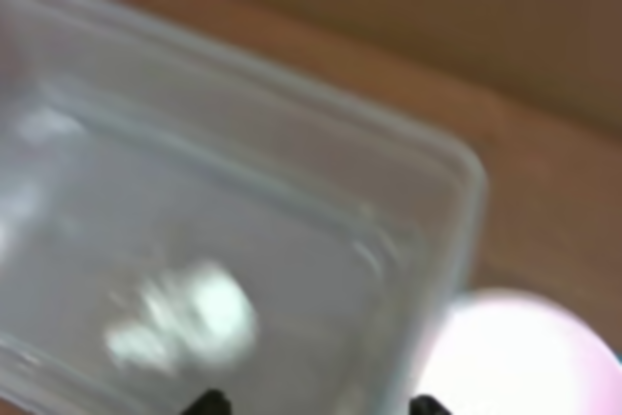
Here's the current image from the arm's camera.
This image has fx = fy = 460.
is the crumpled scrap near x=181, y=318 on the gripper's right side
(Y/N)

N

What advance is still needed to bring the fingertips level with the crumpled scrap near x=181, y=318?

6.2 inches

